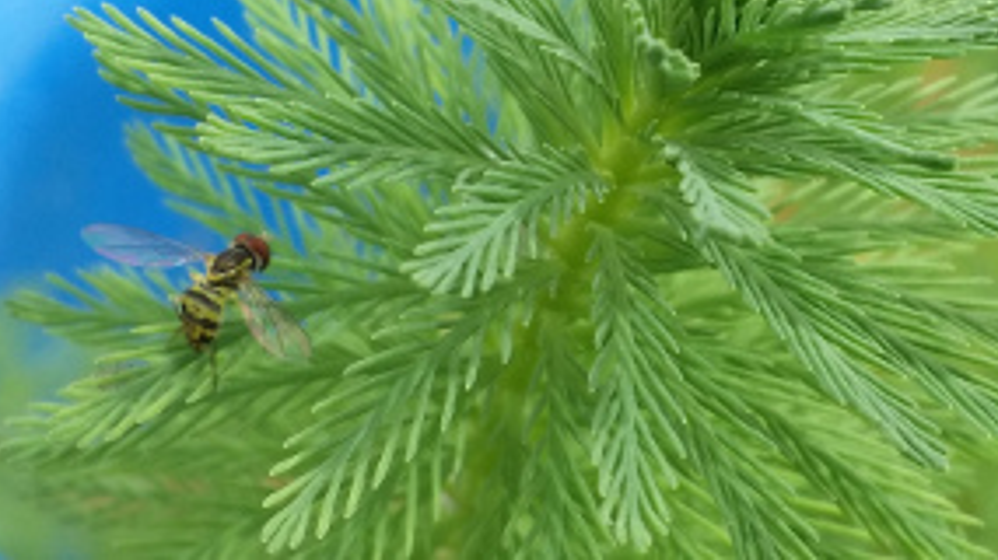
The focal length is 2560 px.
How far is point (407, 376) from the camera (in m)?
0.12
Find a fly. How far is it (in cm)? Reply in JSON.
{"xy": [211, 288], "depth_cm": 12.5}
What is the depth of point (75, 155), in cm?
16.9
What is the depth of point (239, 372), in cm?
13.1
